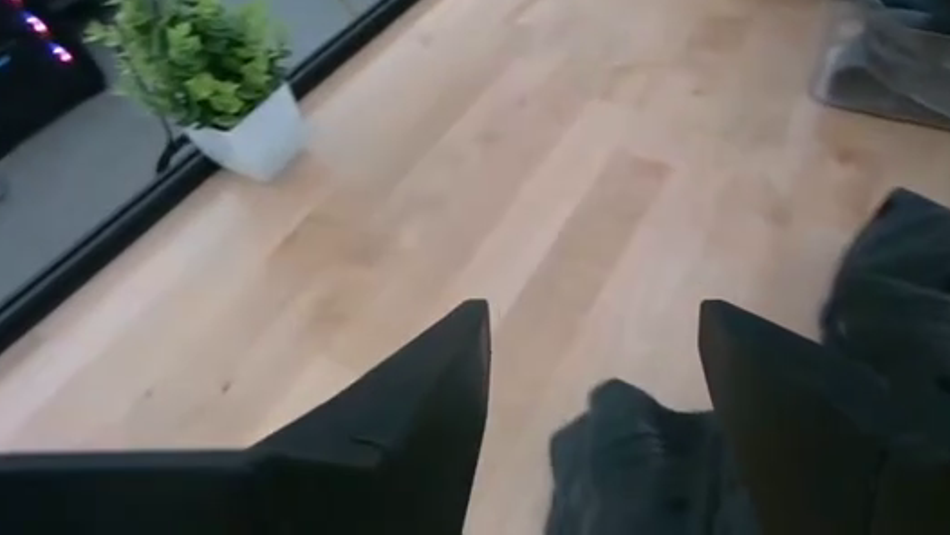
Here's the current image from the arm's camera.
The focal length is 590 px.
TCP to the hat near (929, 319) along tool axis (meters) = 0.149
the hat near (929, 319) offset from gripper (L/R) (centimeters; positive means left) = -17.9
